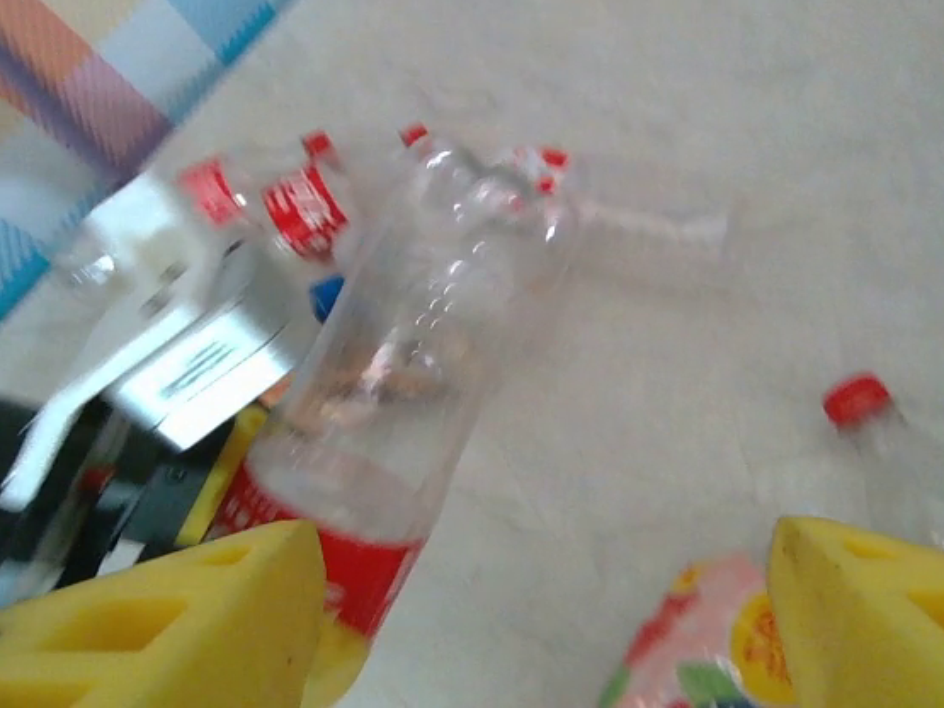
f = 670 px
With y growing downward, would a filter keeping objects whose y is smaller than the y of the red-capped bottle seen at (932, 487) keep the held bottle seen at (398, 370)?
yes

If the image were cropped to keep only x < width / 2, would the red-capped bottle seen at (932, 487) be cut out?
yes

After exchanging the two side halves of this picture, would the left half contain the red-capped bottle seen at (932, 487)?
yes

